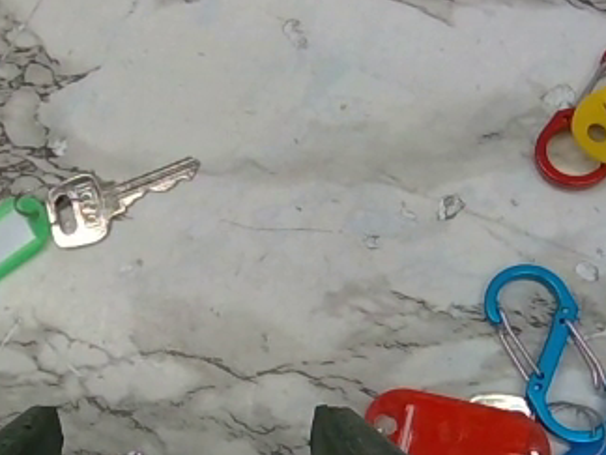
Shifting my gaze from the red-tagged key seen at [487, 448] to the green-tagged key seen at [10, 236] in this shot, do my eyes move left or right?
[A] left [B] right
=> A
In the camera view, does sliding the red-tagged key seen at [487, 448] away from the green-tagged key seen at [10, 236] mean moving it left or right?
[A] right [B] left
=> A
